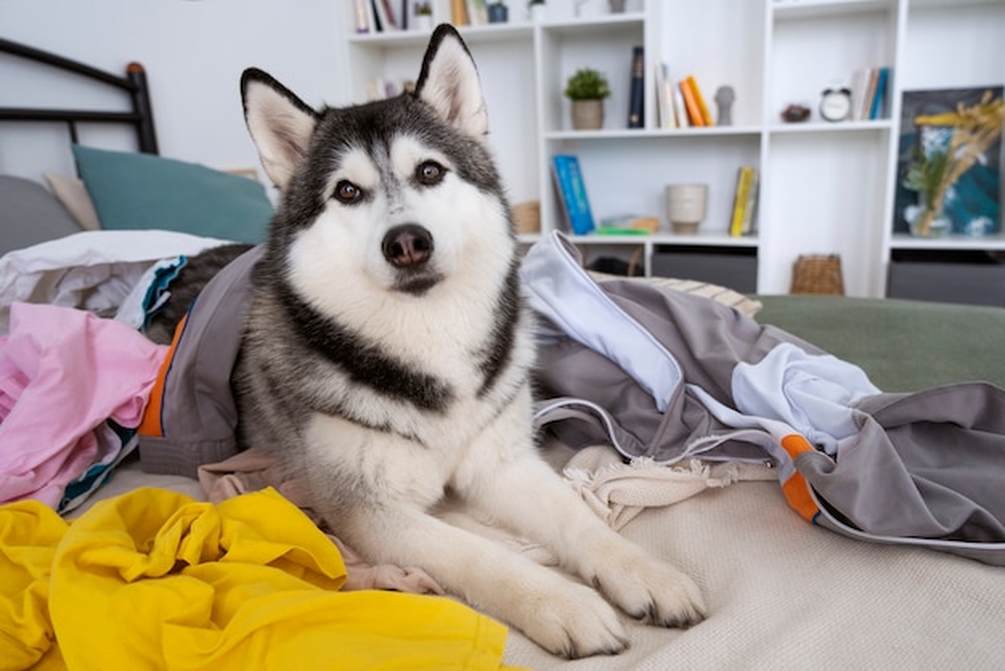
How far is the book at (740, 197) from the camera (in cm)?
350.0
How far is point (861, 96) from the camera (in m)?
3.227
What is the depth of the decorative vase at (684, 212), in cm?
356.4
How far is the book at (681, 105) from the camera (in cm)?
340.8
